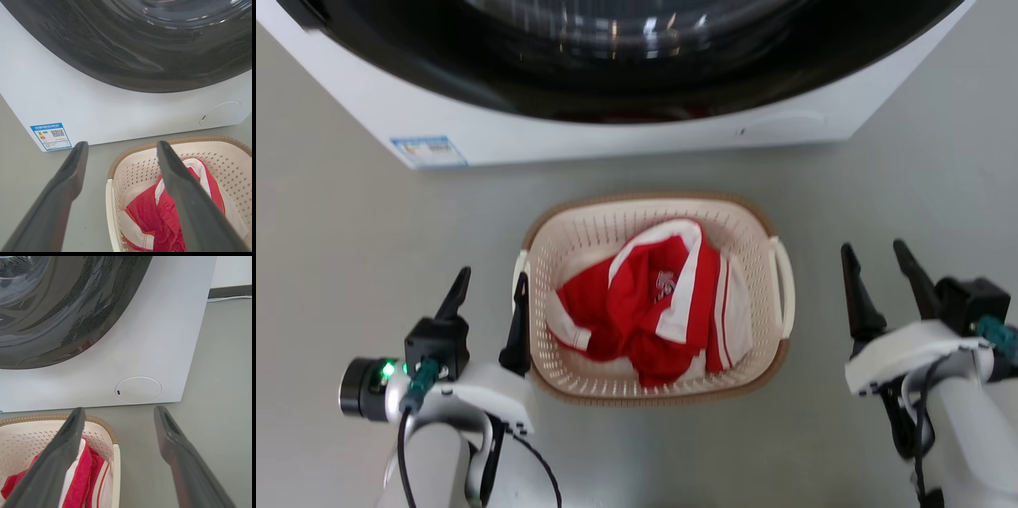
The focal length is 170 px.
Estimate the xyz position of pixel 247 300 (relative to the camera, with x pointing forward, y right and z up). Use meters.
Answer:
(0.773, 0.523, 0.352)

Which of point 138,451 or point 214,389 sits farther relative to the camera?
point 214,389

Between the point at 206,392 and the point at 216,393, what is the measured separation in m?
0.026

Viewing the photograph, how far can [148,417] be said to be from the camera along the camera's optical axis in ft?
1.474

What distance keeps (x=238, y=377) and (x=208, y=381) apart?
0.088 m

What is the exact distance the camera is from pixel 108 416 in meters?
0.461

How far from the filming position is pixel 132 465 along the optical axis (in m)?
0.375

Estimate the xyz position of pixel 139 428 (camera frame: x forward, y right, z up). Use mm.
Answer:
(432, 33, -119)

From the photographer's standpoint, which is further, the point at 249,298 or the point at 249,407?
the point at 249,298

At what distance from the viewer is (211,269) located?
0.220 metres

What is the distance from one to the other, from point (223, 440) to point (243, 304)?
63.9cm

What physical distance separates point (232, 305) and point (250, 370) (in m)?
0.381

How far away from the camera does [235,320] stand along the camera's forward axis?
68.1 centimetres

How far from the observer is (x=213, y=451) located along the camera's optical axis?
38.0cm

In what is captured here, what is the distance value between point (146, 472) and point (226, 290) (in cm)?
83.4

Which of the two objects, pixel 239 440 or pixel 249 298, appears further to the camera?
pixel 249 298

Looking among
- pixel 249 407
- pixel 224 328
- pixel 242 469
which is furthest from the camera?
pixel 224 328

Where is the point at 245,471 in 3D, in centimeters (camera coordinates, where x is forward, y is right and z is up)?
(34.8, 24.9, -18.5)

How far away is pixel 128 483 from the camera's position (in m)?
0.351

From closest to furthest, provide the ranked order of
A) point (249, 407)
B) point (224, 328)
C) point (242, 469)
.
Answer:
point (242, 469) → point (249, 407) → point (224, 328)

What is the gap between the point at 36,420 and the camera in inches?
12.89

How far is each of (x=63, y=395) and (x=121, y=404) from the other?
14.9 cm

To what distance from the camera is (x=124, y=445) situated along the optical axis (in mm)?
407
